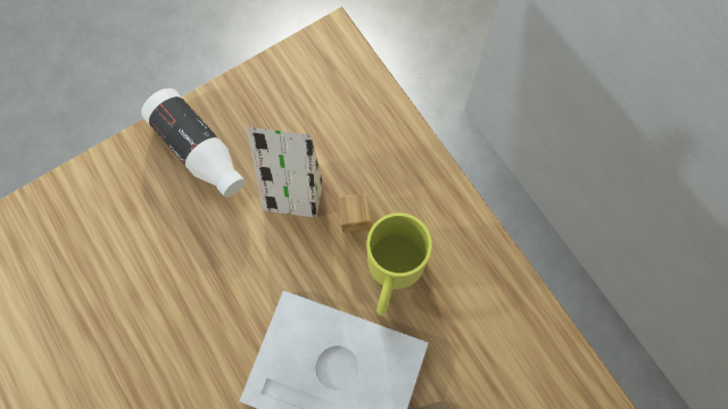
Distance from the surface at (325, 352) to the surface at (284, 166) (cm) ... 20.6
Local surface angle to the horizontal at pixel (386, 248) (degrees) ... 0
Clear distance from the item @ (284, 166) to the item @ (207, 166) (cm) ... 2.3
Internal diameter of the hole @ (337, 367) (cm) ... 4.6
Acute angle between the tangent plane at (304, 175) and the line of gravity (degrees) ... 17
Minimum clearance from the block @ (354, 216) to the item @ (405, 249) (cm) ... 1.5
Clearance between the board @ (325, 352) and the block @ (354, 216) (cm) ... 8.7
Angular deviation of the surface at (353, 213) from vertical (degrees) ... 90
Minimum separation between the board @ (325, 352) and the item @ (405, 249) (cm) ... 1.6
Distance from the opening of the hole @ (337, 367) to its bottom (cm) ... 0.7
